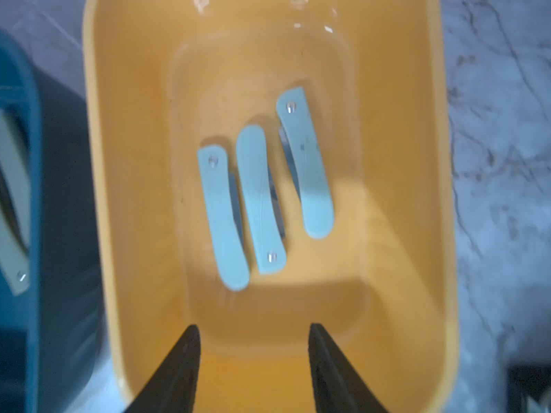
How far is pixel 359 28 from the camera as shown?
0.505ft

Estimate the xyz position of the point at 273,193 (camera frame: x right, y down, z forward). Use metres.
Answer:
(-0.002, -0.008, 0.161)

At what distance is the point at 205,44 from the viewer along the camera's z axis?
162mm

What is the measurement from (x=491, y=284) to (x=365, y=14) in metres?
0.192

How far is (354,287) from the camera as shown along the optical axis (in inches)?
6.86

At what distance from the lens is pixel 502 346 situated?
184 millimetres

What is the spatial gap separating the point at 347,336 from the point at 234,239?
0.105 meters

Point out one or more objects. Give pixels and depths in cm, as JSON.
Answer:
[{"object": "yellow box", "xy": [130, 179], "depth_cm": 12.1}]

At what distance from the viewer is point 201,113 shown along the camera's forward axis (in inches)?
6.51

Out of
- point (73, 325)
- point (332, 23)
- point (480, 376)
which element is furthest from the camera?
point (480, 376)

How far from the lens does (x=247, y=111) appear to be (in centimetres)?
16.7

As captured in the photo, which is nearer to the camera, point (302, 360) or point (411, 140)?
point (411, 140)

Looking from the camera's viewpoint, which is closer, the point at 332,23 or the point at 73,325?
the point at 73,325

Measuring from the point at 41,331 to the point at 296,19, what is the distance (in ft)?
0.754

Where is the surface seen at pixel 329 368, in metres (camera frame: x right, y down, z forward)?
(0.016, 0.047, 0.074)

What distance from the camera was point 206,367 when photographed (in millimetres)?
153

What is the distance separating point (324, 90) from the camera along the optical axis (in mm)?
169

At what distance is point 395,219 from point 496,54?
0.139 m
